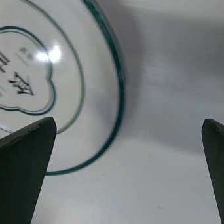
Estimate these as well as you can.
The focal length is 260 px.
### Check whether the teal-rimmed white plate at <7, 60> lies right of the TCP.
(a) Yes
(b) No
b

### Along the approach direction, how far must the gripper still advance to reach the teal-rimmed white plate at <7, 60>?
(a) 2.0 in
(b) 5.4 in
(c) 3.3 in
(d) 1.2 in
a

